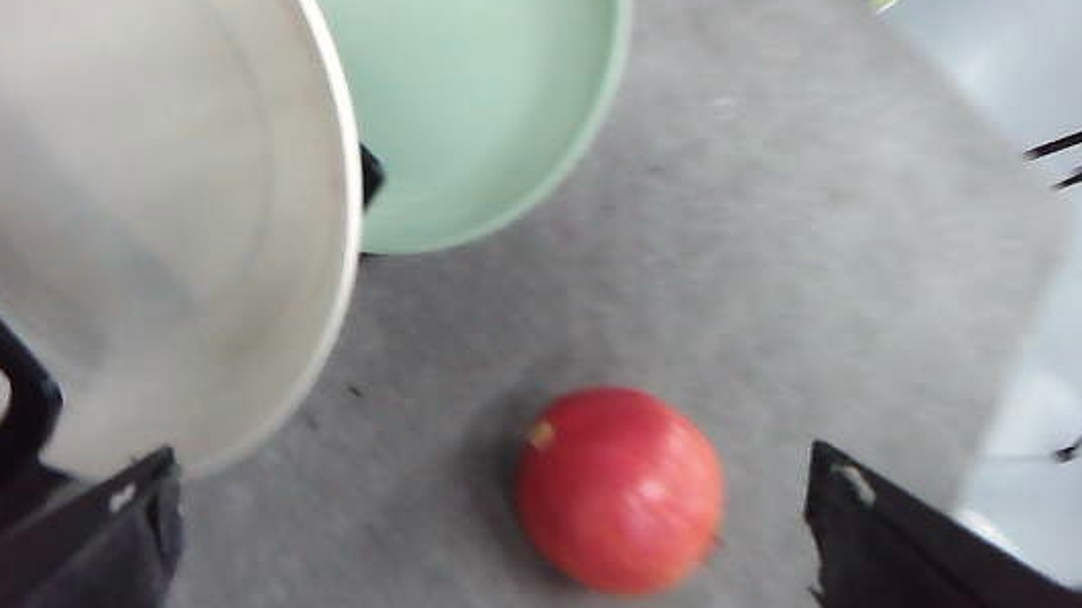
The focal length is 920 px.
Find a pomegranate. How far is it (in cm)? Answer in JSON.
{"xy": [617, 487], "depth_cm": 34.3}
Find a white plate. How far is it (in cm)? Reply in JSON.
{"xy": [64, 110], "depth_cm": 31.9}
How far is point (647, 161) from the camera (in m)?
0.571
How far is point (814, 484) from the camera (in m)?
0.123
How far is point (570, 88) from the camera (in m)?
0.389
